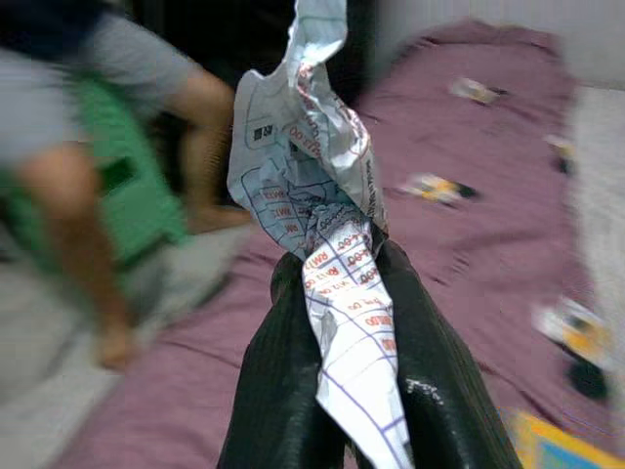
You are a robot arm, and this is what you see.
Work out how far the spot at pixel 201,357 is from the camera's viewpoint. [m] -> approximately 0.415 m
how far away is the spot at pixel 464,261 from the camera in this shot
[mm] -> approximately 534 mm
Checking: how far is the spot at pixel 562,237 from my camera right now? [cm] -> approximately 56.5 cm
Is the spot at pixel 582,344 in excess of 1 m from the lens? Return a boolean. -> false
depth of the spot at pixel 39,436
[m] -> approximately 0.852 m
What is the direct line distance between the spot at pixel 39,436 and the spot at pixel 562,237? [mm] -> approximately 1074 mm
